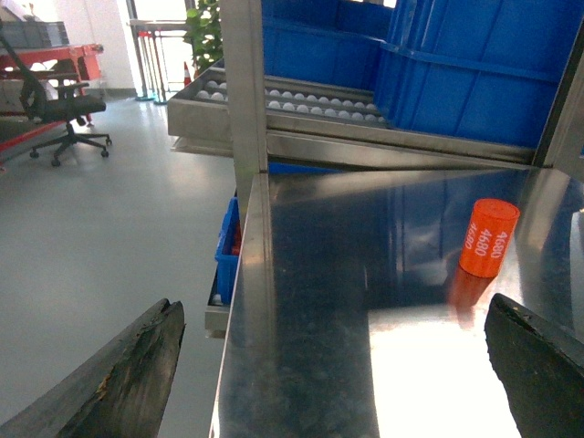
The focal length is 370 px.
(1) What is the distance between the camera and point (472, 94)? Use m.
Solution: 0.762 metres
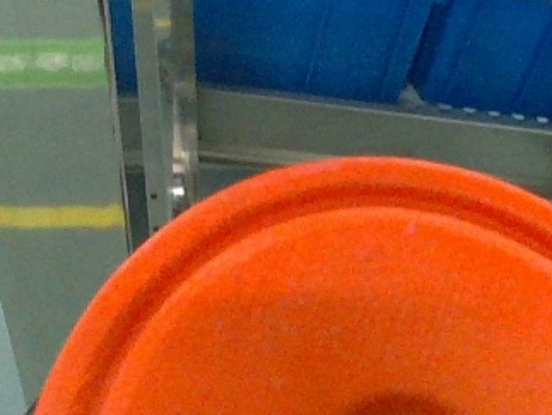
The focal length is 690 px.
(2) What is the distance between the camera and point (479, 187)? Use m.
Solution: 0.076 metres
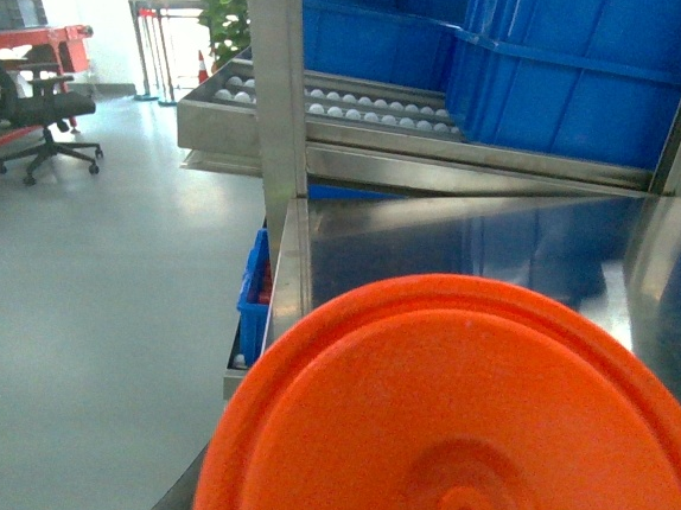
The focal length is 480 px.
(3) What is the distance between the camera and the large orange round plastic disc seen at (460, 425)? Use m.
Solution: 0.082 metres
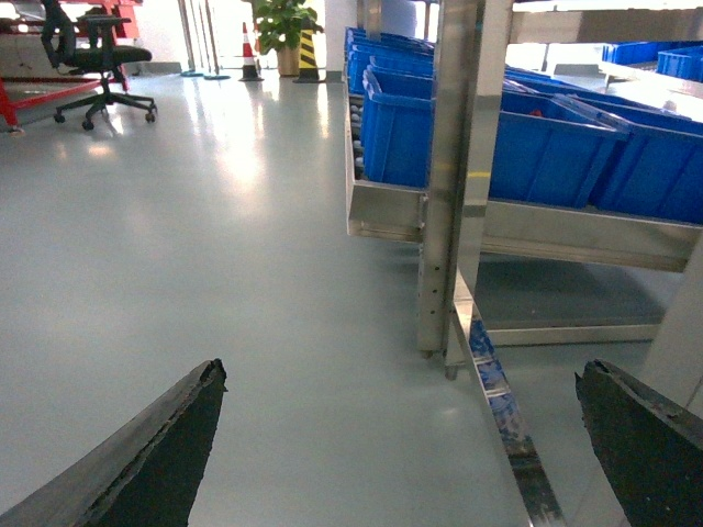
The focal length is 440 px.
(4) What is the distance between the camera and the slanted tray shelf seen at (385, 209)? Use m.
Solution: 0.801 metres
